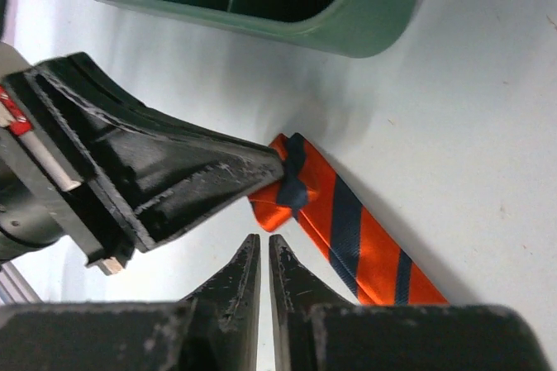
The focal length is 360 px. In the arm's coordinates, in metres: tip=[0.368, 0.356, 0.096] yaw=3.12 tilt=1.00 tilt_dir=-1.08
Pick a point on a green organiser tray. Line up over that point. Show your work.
Green organiser tray: at (350, 28)
Where the gripper would land: (345, 221)
Offset right in the picture ≈ 0.027 m
Offset up in the picture ≈ 0.089 m
Picture right, in the arm's axes = (cos(yaw), sin(yaw)) = (cos(3.12), sin(3.12)) = (-1.000, 0.022)
Picture up, in the arm's axes = (-sin(yaw), cos(yaw)) = (-0.022, -1.000)
Move = offset right · picture right + offset up · picture up = 0.027 · (-1.000, 0.022) + 0.089 · (-0.022, -1.000) = (-0.029, -0.088) m
New position = tip + move = (0.368, 0.356) + (-0.029, -0.088) = (0.339, 0.268) m
Length of the move = √((-0.029)² + (-0.088)²) = 0.093 m
Lined up to begin with (within 0.02 m)? 0.093 ≥ 0.02, so no
